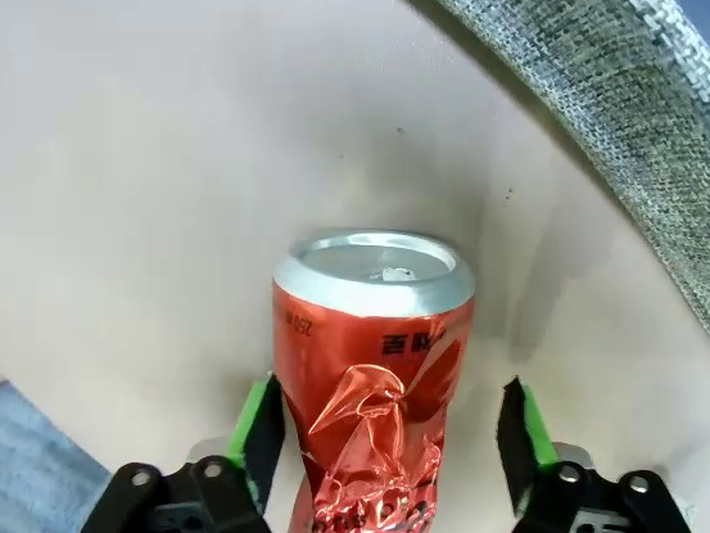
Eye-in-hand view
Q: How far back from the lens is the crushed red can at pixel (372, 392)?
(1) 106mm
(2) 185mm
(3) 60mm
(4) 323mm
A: (1)
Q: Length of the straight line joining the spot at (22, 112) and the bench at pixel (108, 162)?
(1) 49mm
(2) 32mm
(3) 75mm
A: (1)
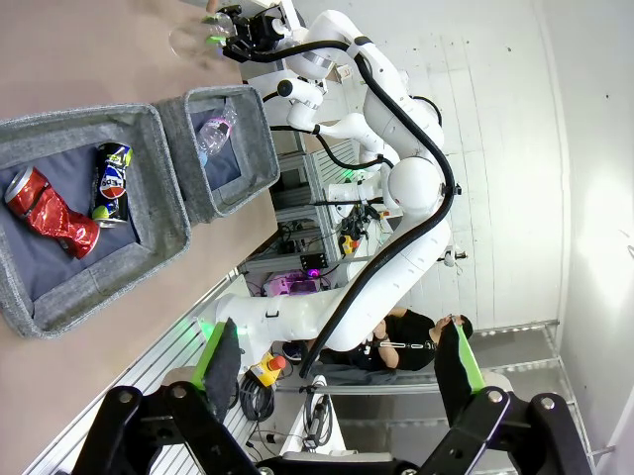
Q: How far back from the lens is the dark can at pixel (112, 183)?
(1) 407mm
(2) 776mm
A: (1)
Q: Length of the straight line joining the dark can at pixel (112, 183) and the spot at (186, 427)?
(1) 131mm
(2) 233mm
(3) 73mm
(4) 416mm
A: (4)
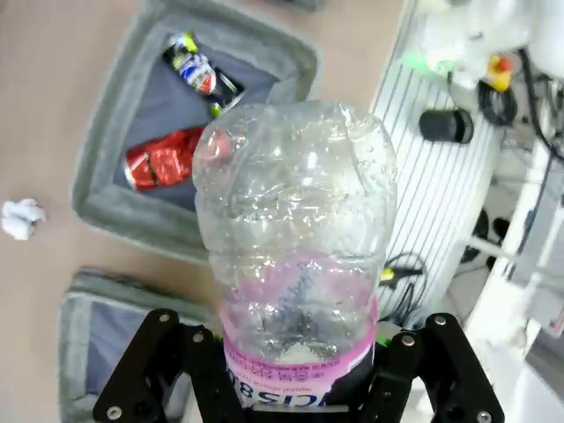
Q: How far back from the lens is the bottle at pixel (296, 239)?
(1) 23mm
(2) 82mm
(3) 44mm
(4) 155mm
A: (2)
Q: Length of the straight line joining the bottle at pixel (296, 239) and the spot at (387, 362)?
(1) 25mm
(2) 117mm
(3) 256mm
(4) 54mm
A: (4)
